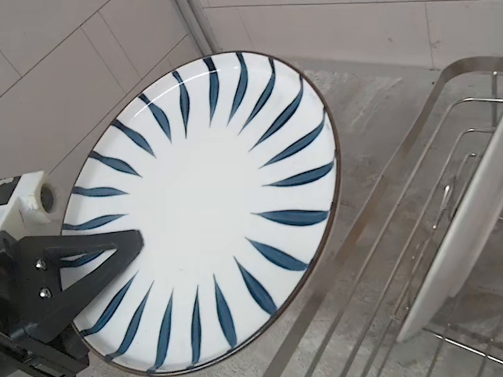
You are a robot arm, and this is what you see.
### In a 1x2 grid whose cells are indexed by increasing x, which cell contains the plain plate at (476, 205), column 0 or column 1?
column 1

### If the plain plate at (476, 205) slid sideways at a constant speed, which way, right or left, would get it out of the photo sooner?
right

